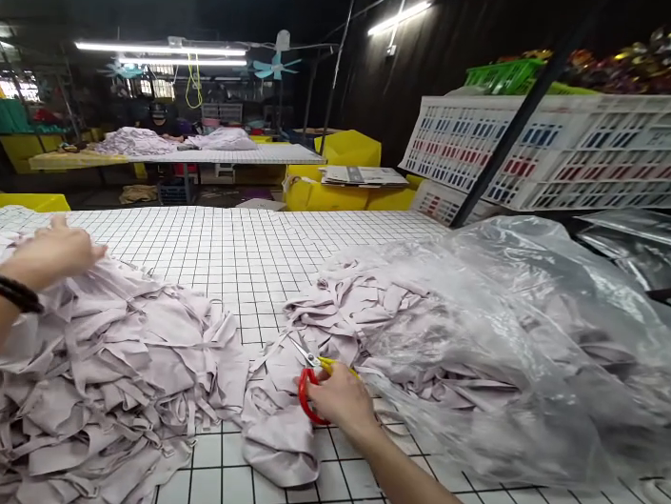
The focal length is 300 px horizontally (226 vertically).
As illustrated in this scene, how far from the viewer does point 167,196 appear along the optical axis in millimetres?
2719

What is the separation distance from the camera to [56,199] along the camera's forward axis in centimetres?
114.9

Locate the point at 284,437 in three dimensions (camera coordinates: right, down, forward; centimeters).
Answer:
(-6.7, 32.5, 38.7)

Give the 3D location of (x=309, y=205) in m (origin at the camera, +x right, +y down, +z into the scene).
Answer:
(-0.179, -0.396, 1.971)

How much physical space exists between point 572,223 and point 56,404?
1.71 meters

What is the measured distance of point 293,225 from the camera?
115.2 cm

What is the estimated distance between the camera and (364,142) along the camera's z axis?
2443 mm

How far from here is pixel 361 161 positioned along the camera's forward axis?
2.40 m

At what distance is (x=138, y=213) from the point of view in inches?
41.20

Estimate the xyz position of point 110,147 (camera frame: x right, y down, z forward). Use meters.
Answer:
(-1.899, -1.217, 2.154)

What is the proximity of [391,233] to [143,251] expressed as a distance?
2.880ft

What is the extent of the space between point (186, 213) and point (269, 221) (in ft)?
1.16

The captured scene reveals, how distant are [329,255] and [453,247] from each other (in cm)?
31.8

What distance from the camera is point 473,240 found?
78.0 cm

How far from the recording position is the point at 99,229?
34.33 inches

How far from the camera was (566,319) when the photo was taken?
1.913 feet
